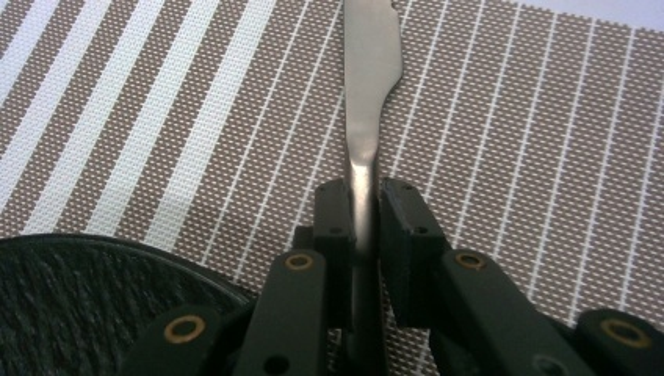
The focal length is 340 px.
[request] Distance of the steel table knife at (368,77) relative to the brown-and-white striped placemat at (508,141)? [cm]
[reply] Around 5.3 centimeters.
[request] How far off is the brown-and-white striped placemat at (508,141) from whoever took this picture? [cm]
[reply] The camera is 11.4 centimeters from the brown-and-white striped placemat at (508,141).
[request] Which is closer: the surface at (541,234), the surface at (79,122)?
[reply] It's the surface at (541,234).
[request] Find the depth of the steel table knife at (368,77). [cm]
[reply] 10.1 centimeters, roughly.
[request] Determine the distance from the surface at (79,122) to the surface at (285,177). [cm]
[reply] It's about 8.5 centimeters.
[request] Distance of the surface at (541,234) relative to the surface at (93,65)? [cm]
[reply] 17.6 centimeters or so.
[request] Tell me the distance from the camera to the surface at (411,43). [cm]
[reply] The camera is 12.4 centimeters from the surface at (411,43).
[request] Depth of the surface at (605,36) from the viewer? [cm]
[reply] Around 11.8 centimeters.
